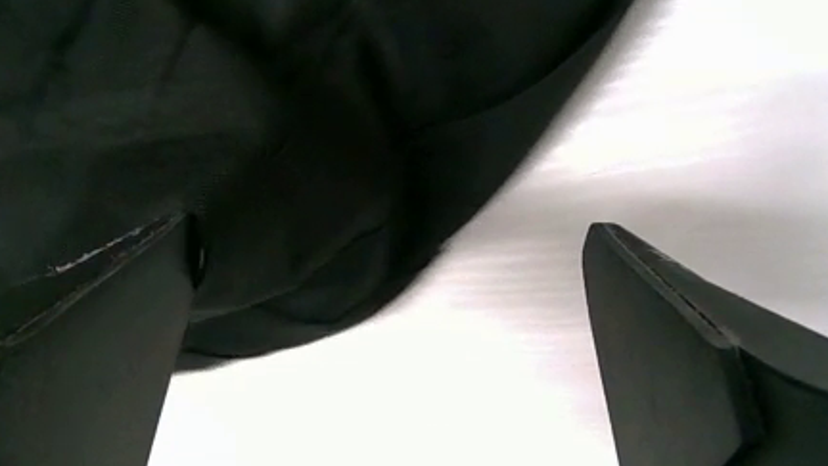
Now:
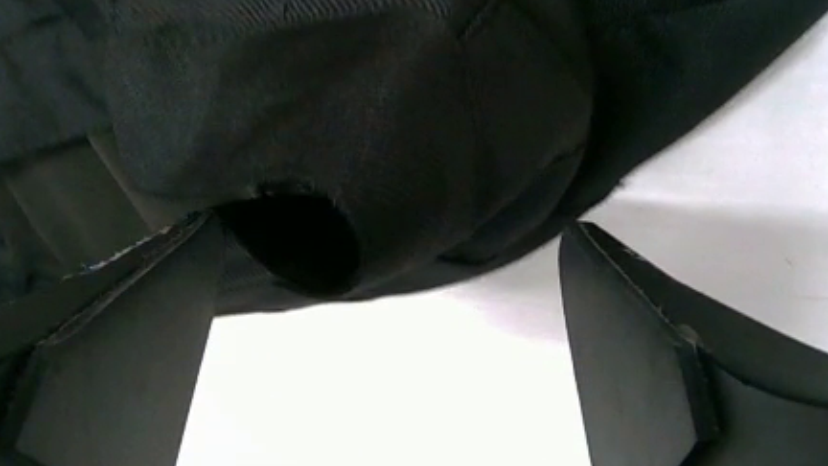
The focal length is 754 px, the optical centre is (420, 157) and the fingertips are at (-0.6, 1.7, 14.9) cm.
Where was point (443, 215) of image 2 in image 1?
[260, 277]
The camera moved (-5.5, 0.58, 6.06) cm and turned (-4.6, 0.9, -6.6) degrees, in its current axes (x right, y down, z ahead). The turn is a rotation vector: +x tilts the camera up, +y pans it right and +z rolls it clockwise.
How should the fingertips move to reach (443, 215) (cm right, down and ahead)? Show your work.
Match in image 1: (260, 277)
Lens distortion: small
With the camera's turn undone = (260, 277) rotated by (4.6, -0.9, 6.6) degrees = (240, 196)
Shift in x = 240 − 443 = -203 px
Pixels from centre = 240 − 420 = -180 px
Depth = (focal length × move right − pixels from centre × move ahead) / shift = (754 × (-5.5) − (-180) × 6.06) / (-203) = (-4147 − (-1090.8)) / (-203) = -3056.2 / (-203) = 15.1 cm
Right of the camera = (x − centre x) × depth / focal length = (443 − 420) × 15.1 / 754 = 0.5 cm
Down from the camera = (y − centre y) × depth / focal length = (215 − 157) × 15.1 / 754 = 1.2 cm
From the fingertips = (right, down, depth) − fingertips = (0.5, 1.2, 15.1) − (-0.6, 1.7, 14.9) = (1.1, -0.5, 0.2) cm
Between the fingers? yes
